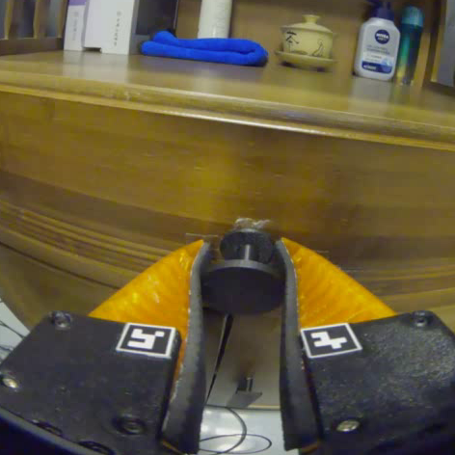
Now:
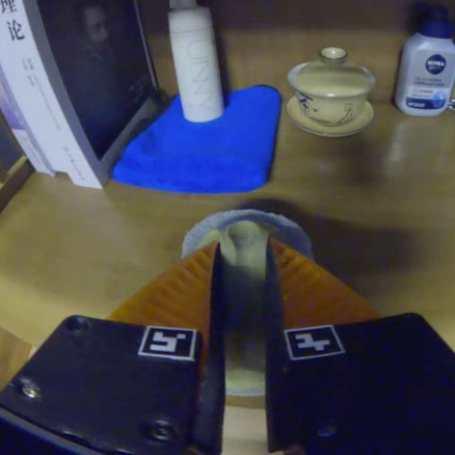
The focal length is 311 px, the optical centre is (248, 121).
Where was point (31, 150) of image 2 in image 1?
[75, 24]
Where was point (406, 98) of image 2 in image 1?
[361, 62]
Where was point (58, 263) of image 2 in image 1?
[78, 60]
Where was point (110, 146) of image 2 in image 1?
[142, 35]
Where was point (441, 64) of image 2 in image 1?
[386, 36]
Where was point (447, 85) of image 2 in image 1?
[392, 55]
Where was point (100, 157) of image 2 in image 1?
[135, 35]
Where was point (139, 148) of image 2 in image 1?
[169, 35]
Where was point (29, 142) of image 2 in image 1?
[80, 16]
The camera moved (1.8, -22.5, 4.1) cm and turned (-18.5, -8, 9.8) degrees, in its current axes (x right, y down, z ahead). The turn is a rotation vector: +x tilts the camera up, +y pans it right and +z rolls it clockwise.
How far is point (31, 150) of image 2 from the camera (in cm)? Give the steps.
Match in image 1: (75, 24)
Lens distortion: too large to triangulate
Depth by eye ≈ 24.4 cm
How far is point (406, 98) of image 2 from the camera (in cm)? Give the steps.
Match in image 1: (361, 62)
Lens distortion: too large to triangulate
Depth by eye ≈ 29.9 cm
